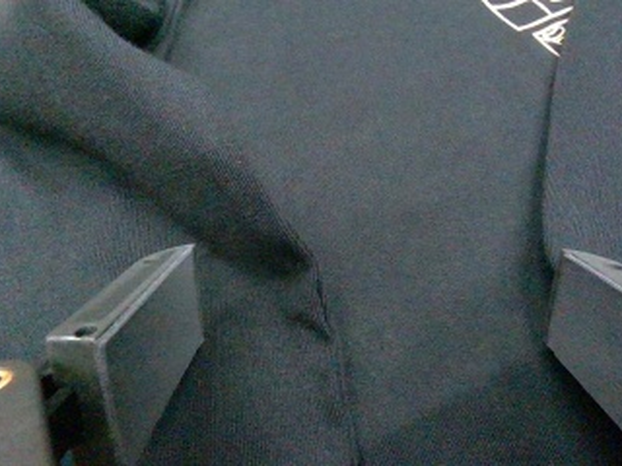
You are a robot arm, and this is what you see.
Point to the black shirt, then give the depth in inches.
(x=385, y=175), 5.2 in
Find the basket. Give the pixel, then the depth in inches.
I can't tell, because I don't see any basket.
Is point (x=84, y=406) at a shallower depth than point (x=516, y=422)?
Yep
